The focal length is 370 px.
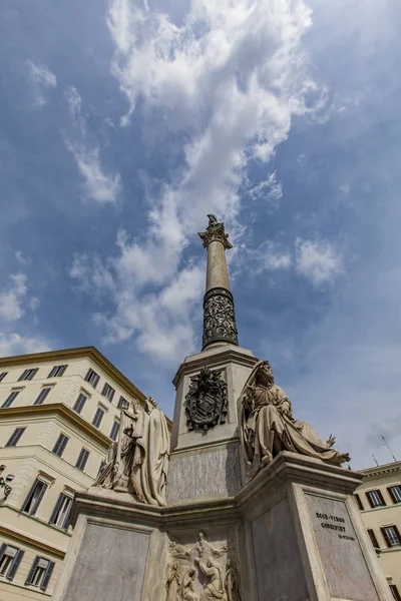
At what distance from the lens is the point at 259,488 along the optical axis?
523cm

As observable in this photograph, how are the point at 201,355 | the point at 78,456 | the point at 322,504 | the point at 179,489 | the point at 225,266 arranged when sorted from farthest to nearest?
the point at 78,456, the point at 225,266, the point at 201,355, the point at 179,489, the point at 322,504

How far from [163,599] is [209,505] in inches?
52.8

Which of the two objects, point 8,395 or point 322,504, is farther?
point 8,395

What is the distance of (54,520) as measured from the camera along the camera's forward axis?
22453 millimetres

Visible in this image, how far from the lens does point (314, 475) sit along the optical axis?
4.91 m

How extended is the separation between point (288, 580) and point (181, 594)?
5.89 feet

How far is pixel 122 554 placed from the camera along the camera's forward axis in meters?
5.58

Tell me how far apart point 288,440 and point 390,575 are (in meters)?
29.8

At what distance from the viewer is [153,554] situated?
18.6 ft

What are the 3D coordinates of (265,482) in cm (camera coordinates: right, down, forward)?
(89, 250, 511)

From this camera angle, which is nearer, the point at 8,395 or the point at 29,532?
the point at 29,532

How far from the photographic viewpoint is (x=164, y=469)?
692 cm

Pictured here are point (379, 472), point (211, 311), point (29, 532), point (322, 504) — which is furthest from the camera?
point (379, 472)

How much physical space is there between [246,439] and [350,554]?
217 cm

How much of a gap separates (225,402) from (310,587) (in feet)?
12.9

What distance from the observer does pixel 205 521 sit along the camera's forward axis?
5.89 m

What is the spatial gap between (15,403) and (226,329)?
24.6 m

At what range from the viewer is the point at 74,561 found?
5359 mm

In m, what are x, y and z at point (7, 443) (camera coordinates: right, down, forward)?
(-12.79, 9.47, 24.66)

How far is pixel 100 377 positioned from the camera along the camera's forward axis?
31.8 m

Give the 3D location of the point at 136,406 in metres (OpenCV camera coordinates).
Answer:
(-1.31, 2.18, 7.68)

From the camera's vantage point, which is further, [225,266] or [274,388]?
[225,266]
